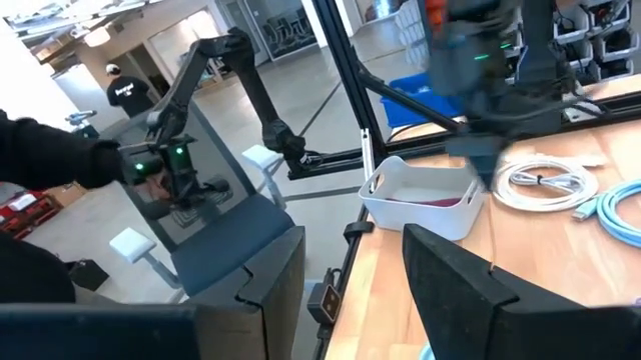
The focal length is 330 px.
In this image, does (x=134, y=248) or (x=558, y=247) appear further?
(x=134, y=248)

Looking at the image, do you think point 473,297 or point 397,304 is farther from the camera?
point 397,304

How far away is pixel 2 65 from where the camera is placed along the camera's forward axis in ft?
13.998

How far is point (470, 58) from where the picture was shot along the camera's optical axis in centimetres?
33.6

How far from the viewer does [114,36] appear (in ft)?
16.846

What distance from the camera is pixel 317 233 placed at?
2091 millimetres

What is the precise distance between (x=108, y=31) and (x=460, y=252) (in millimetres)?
6529

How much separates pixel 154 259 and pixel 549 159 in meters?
1.338

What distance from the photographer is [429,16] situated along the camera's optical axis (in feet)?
7.585

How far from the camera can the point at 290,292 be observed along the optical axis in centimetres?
8.0

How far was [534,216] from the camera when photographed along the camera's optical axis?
50.8 cm

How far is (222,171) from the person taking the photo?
1.538 m

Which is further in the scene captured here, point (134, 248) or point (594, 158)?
point (134, 248)

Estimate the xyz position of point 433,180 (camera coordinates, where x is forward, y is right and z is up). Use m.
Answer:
(0.644, 0.222, 0.004)

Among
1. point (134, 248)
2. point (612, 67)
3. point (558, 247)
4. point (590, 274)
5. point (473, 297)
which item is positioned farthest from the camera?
point (612, 67)

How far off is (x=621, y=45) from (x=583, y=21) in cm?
25.0

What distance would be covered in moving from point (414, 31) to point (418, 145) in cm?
209.1

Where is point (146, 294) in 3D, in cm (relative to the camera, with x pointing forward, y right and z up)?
(218.4, -119.2, -76.6)

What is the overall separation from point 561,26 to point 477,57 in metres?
2.107

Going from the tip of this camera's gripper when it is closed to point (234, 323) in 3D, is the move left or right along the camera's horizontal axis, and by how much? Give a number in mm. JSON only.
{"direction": "left", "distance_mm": 23}

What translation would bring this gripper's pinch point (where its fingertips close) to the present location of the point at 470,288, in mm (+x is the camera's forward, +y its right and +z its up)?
(-44, 20, -3)

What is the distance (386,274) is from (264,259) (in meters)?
0.492

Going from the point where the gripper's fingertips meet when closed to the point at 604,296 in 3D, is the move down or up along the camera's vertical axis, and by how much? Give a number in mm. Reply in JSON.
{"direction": "down", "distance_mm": 117}

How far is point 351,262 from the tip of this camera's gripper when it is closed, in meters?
0.501

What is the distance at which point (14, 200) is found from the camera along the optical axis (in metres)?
4.237

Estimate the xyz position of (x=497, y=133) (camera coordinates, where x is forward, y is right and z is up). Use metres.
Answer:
(0.369, 0.202, 0.056)

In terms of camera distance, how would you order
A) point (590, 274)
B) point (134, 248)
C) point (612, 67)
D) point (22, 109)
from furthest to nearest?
point (22, 109) → point (612, 67) → point (134, 248) → point (590, 274)
